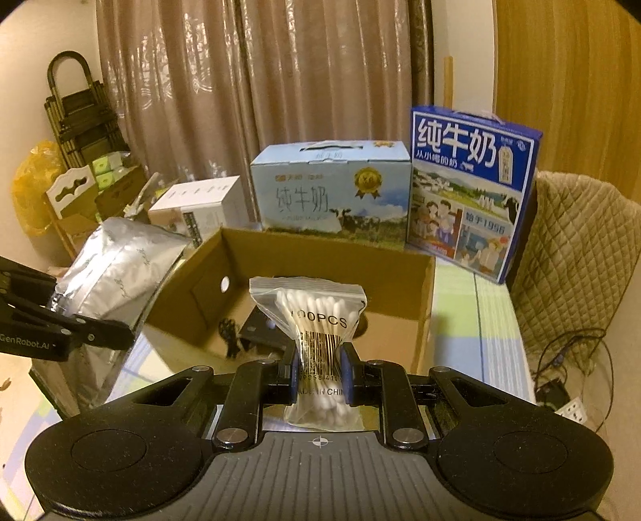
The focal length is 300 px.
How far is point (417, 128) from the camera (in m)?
0.448
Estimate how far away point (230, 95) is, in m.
1.248
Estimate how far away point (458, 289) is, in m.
0.487
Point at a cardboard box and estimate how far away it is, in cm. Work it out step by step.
Location: (330, 188)
Edge pixels: (253, 185), (409, 196)
Span in the image = √((409 - 253)² + (196 - 185)²) = 156 px
True span ≈ 26.9 cm
Depth = focal length · true span / span in the image = 300 · 26.9 / 156 = 51.7 cm
